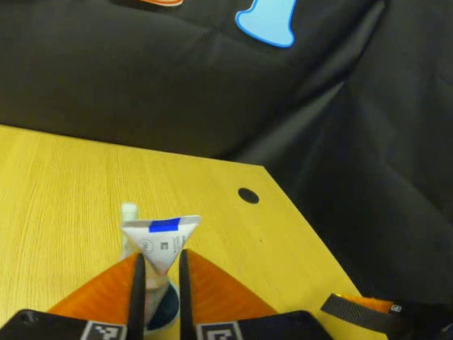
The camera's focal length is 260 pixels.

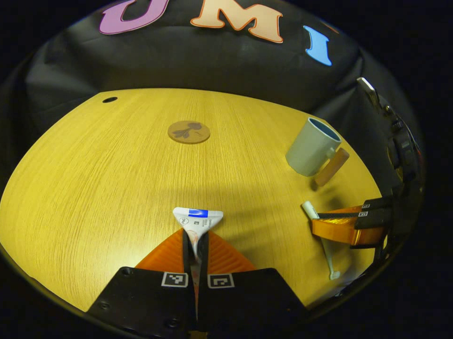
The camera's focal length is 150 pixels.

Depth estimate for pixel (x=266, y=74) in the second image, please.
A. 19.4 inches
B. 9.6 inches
A.

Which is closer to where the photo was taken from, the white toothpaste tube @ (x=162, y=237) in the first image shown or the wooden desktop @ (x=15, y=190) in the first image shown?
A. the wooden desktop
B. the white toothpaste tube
B.

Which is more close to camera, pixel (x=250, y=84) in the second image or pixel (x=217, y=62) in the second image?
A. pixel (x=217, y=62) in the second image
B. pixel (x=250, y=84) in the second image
A.

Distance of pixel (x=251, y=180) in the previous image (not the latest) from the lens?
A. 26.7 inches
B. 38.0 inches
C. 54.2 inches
A.

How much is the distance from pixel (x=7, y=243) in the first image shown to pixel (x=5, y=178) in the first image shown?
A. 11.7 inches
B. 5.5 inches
B.

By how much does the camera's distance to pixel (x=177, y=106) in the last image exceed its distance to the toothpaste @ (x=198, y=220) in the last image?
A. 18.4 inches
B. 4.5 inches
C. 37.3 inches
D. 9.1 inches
D.

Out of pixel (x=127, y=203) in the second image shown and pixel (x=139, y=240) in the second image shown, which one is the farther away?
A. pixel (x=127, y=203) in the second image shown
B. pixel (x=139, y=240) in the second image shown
A.

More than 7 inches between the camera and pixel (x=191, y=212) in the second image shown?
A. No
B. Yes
A.

